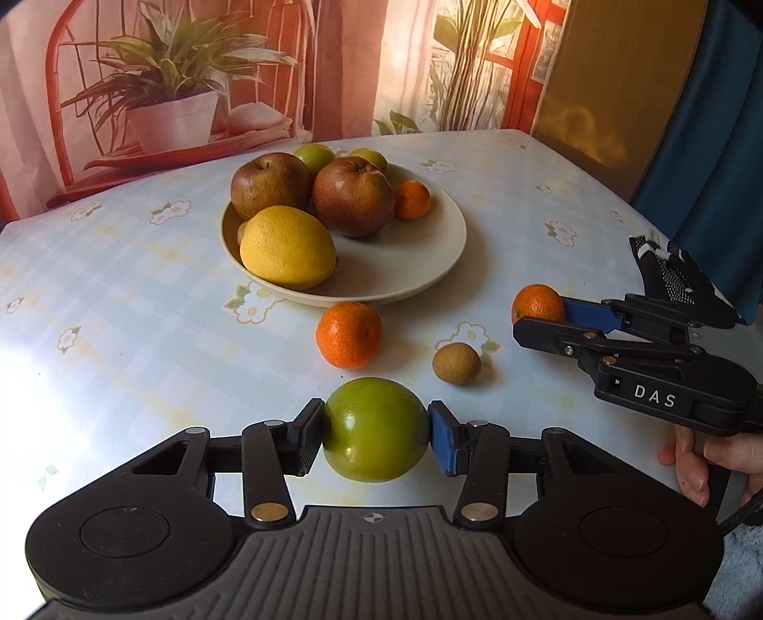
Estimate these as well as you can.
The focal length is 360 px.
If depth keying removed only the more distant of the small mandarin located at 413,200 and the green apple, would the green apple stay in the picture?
yes
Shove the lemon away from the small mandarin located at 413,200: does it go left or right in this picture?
left
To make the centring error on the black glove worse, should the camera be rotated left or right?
left
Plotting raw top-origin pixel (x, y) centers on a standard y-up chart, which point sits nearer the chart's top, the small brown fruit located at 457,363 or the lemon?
the small brown fruit
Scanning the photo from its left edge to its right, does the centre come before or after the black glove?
before
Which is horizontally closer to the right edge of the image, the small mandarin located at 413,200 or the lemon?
the small mandarin
